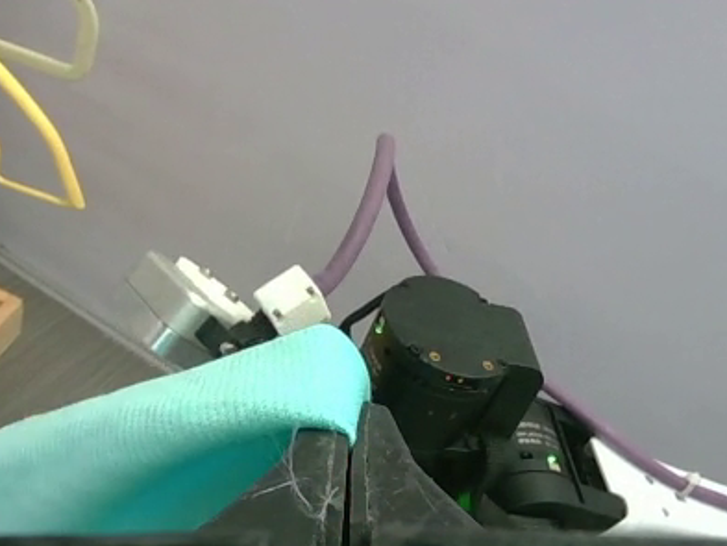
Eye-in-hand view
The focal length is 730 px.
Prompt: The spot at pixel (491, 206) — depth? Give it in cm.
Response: Somewhere near 69 cm.

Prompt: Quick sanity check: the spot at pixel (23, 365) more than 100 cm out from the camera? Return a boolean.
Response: false

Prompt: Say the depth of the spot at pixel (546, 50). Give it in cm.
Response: 62 cm.

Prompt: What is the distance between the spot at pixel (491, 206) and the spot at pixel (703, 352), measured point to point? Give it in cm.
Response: That's roughly 24 cm.

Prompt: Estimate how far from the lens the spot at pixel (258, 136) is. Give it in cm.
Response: About 75 cm.

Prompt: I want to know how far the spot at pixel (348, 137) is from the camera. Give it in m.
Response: 0.72 m from the camera.

